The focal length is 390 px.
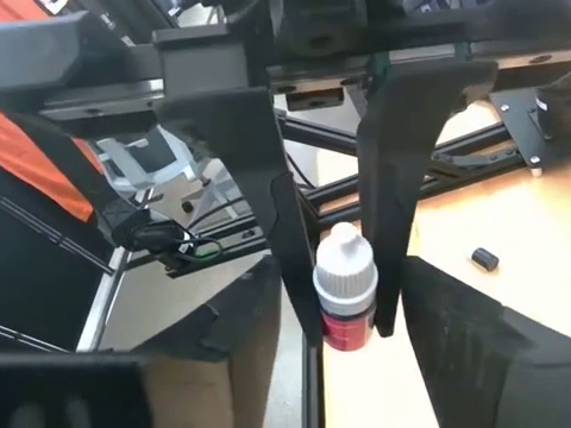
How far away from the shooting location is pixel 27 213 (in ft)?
6.522

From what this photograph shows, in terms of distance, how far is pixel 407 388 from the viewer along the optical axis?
394 mm

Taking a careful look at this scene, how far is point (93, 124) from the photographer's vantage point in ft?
0.408

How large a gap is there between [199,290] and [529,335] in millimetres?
1893

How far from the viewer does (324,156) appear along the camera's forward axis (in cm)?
68.7

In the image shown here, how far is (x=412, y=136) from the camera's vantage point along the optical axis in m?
0.106

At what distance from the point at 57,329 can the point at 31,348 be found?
0.146 meters

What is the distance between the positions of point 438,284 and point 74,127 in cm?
11.6

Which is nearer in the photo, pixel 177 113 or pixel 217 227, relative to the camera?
pixel 177 113

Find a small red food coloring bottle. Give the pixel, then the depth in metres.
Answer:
[345, 304], 0.112 metres

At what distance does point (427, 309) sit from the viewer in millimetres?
83

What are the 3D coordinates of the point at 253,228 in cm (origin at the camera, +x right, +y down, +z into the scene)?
(-5.0, 2.4, 63.1)

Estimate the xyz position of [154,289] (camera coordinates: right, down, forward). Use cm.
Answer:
(-69.1, 39.8, 206.6)

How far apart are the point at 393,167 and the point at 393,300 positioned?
0.137 feet

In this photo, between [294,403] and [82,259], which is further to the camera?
[82,259]

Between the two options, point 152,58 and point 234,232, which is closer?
point 152,58

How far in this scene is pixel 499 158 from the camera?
1.538 feet

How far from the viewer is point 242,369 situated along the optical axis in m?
0.066
